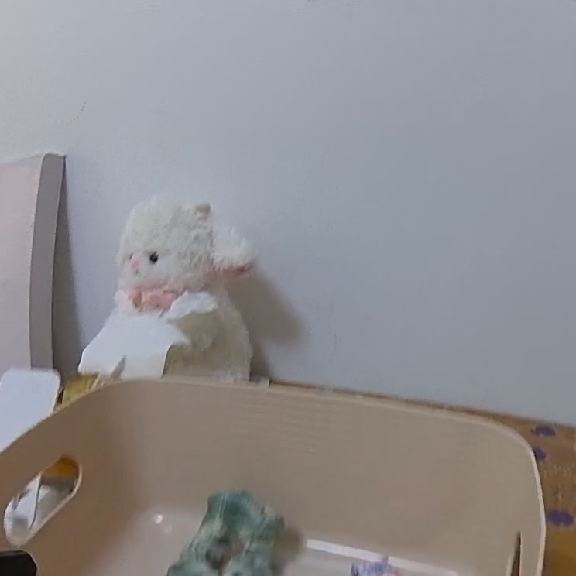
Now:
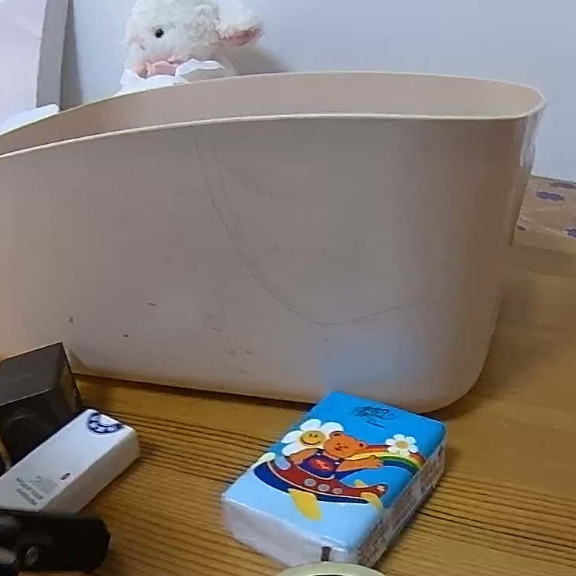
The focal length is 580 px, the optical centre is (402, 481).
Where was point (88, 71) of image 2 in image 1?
[82, 267]
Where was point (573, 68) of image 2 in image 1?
[560, 311]
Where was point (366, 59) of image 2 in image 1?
[358, 292]
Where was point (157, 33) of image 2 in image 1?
[152, 258]
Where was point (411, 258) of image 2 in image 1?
out of view
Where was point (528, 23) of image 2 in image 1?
[519, 263]
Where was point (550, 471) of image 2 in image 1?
out of view
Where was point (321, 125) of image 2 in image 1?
out of view
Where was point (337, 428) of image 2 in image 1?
out of view
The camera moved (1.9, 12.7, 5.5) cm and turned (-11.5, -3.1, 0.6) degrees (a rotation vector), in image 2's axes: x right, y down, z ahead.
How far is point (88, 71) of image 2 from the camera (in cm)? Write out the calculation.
Same point in image 1: (82, 267)
Lens distortion: too large to triangulate
Depth ≈ 51.9 cm
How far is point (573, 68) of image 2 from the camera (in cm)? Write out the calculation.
Same point in image 1: (560, 311)
Lens distortion: too large to triangulate
Depth ≈ 44.9 cm
